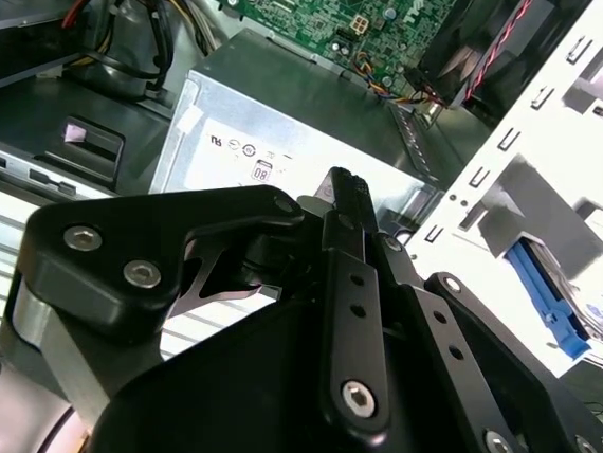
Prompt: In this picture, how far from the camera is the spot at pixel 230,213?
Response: 10.2 cm

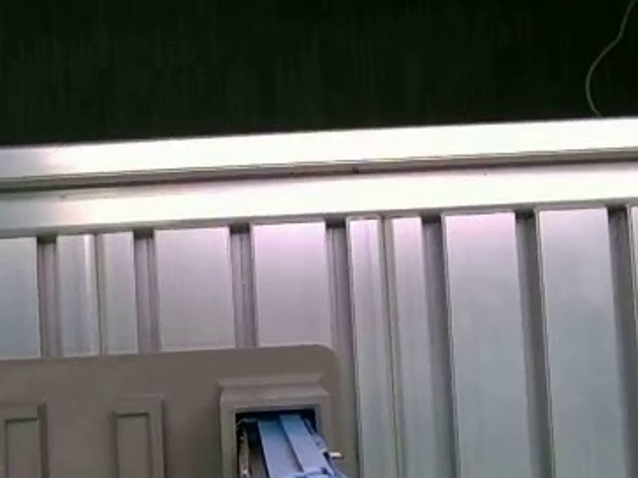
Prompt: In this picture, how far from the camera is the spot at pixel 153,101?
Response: 105.3 cm

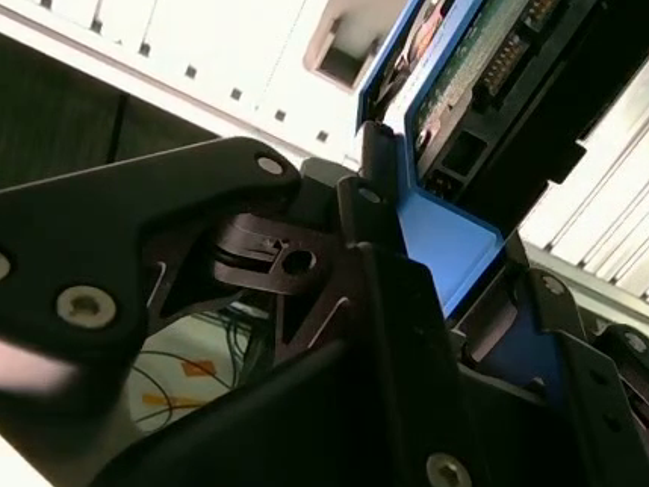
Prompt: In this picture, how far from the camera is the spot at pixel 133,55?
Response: 49.9 cm

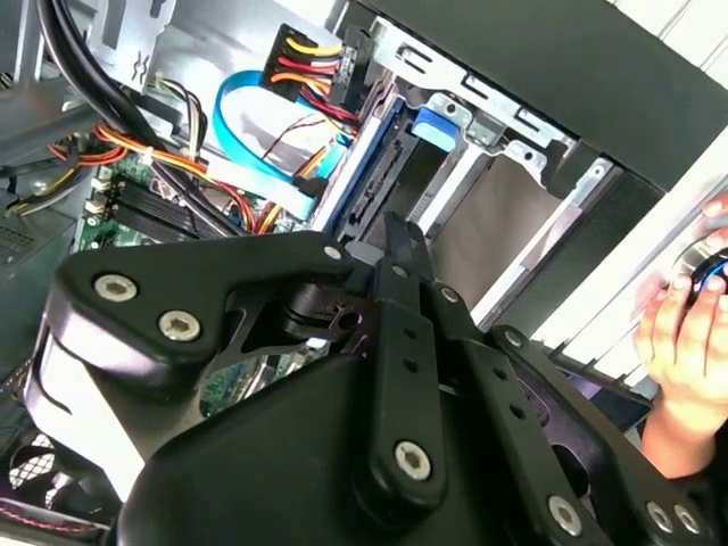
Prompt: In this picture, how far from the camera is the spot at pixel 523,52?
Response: 14.1 cm

